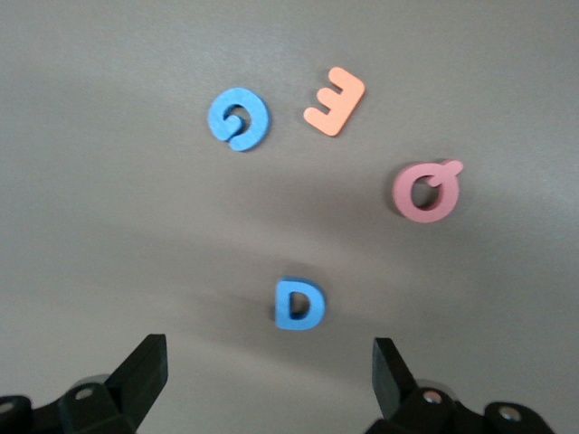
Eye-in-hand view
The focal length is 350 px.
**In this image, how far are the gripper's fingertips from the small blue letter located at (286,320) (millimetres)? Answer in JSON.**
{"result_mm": 45}

